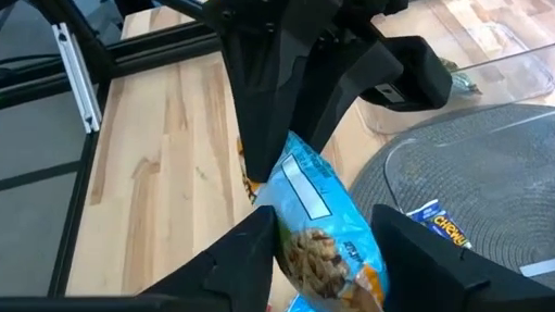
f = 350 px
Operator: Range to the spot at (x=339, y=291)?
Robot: 7.9 centimetres
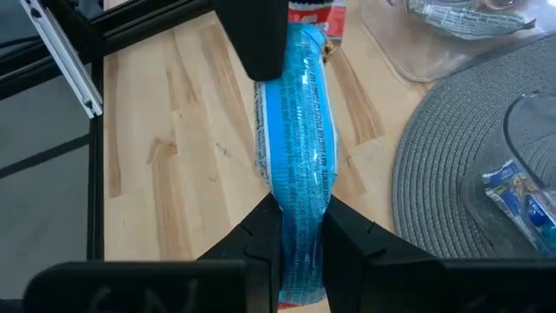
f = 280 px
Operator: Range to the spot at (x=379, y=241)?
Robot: 6.5 centimetres
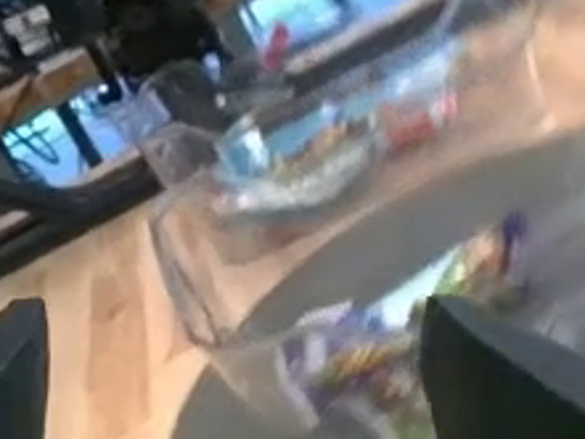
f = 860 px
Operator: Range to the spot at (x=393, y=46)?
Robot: 80.6 centimetres
